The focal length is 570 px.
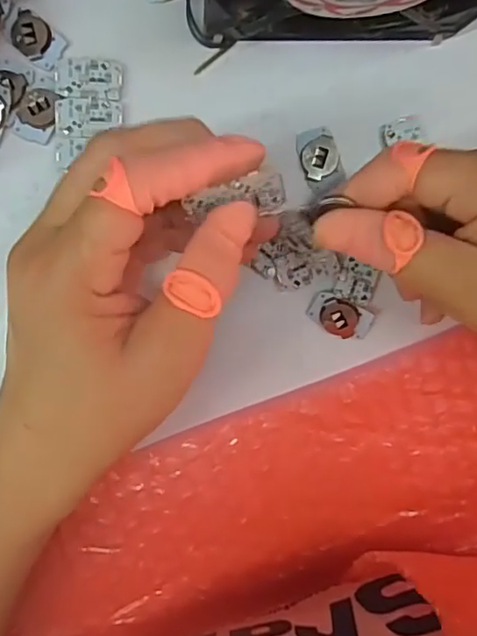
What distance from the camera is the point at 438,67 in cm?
27.1

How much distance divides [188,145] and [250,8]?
0.312 ft

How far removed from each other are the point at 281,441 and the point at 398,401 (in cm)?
5.6

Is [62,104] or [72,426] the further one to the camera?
[62,104]

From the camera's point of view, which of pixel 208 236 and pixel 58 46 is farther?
pixel 58 46

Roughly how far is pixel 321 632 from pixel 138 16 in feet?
0.905

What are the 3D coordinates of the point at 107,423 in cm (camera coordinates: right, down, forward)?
(-4.4, 3.5, 19.4)

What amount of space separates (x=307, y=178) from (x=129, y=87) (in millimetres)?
95

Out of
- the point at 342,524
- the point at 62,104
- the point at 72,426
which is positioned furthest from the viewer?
the point at 342,524

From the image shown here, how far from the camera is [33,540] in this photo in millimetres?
210

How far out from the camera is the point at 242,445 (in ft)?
0.870

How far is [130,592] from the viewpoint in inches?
11.19

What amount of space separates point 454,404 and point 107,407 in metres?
0.163

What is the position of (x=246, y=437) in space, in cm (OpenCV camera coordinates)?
(0.4, 5.4, 26.5)

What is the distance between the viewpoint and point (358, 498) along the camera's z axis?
0.912 feet

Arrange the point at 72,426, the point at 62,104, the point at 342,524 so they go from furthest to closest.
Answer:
the point at 342,524
the point at 62,104
the point at 72,426

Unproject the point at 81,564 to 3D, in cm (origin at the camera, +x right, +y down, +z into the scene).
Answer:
(-7.5, 11.6, 28.0)

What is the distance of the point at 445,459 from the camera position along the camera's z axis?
0.275 metres

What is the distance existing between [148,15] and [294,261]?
0.442 feet

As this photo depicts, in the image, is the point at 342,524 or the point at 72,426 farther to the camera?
the point at 342,524

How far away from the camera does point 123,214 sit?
6.98 inches

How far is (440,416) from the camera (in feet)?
0.887

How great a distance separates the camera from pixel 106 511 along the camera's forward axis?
0.274 metres
